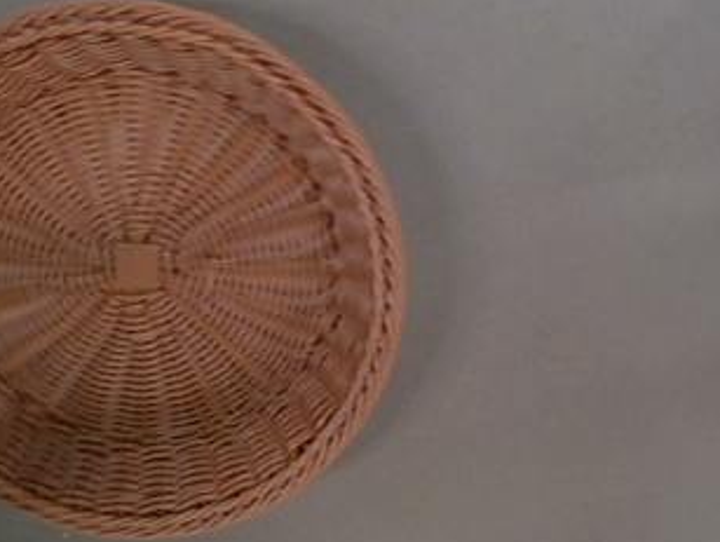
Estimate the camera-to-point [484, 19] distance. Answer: In this image, the depth of point [484, 19] is roughly 50.1 centimetres.
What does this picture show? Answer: An empty round woven basket sits on a plain grey surface, seen from above and partly cut off at the left edge.
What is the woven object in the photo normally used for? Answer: It is normally used for holding or serving things such as bread or fruit.
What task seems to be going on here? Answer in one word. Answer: Unclear
